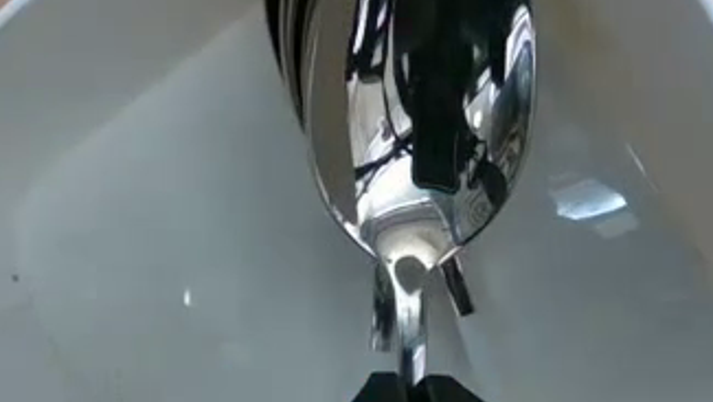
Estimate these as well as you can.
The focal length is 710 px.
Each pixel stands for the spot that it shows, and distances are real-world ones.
distance from pixel (600,288) to pixel (314,242) is roughly 58 mm
The range from the camera to pixel (314,242) is 148 mm.
The distance between the lens and pixel (709,56) is 136 mm.
Measured in 3D, the distance from pixel (540,51) to pixel (709,56) is 31 mm.
The segment joining pixel (468,84) and pixel (207,163) has a length of 63 mm.
Pixel (540,51) is at a depth of 140 mm.
